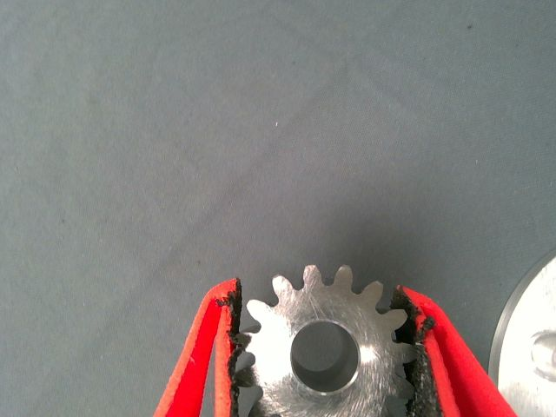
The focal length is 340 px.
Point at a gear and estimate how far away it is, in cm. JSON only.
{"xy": [290, 394], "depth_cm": 7.1}
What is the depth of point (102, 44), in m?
0.171
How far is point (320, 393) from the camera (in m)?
0.071
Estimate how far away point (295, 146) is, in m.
0.149
